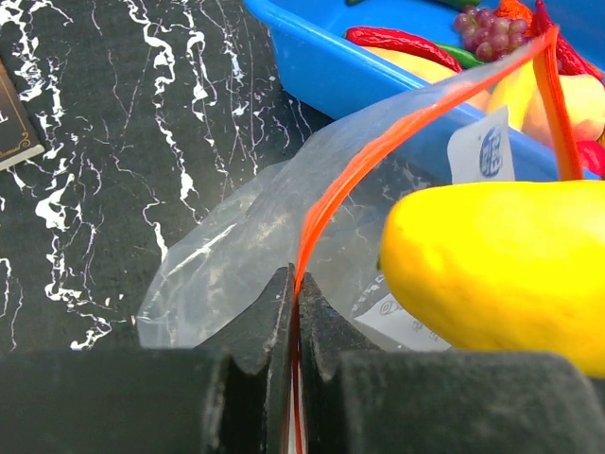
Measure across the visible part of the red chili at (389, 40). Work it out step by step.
Physical size ≈ 11.7 cm
Edges: (348, 29), (452, 57)
Size in the image = √((452 - 348)² + (57 - 29)²) = 108 px
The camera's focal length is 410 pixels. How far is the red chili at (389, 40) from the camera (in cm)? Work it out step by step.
Distance = focal length × physical size / size in the image = 410 × 11.7 / 108 = 44.4 cm
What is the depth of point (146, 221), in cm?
38.1
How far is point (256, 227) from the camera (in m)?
0.37
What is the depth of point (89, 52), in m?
0.44
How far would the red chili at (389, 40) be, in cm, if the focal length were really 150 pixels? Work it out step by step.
Distance = focal length × physical size / size in the image = 150 × 11.7 / 108 = 16.2 cm
